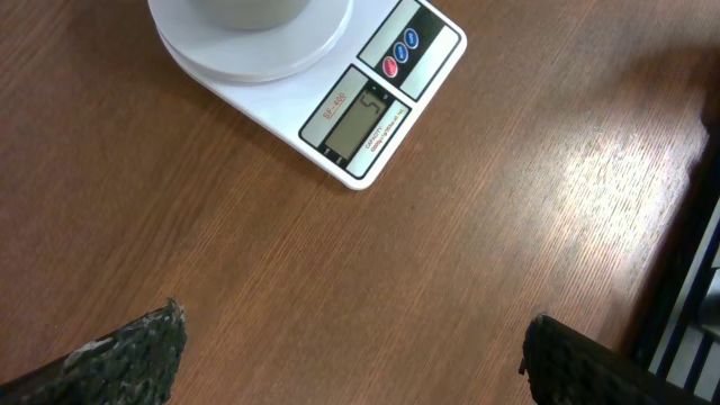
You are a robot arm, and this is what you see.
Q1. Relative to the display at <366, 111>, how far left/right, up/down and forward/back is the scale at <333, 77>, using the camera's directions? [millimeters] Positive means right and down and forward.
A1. -24, -25, -2

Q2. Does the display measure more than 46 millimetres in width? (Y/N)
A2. N.

